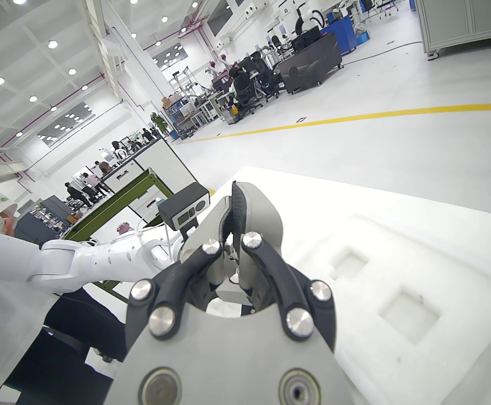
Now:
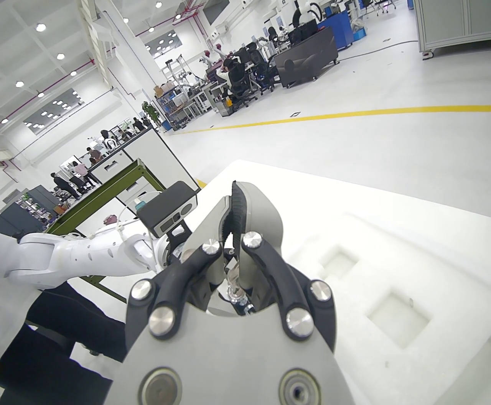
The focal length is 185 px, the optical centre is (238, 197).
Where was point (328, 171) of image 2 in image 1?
[336, 175]
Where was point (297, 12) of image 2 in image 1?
[299, 20]
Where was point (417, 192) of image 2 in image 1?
[428, 194]
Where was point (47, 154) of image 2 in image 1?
[60, 165]
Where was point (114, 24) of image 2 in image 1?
[123, 39]
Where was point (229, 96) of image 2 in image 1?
[235, 104]
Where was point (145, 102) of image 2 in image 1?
[153, 113]
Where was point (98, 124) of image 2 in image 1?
[109, 135]
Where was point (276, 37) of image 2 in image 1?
[279, 45]
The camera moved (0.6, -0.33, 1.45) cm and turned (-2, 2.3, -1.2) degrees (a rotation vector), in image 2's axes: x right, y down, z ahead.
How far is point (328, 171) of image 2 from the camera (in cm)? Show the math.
Same point in image 1: (336, 175)
Lens distortion: small
Without the rotation = (336, 175) rotated by (2, -2.3, 1.2) degrees = (328, 171)
Shift in x = 328 - 328 = 0 px, too small to triangulate
Depth ≈ 137.5 cm
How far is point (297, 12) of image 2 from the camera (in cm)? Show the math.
Same point in image 1: (299, 20)
Lens distortion: too large to triangulate
Depth ≈ 286.0 cm
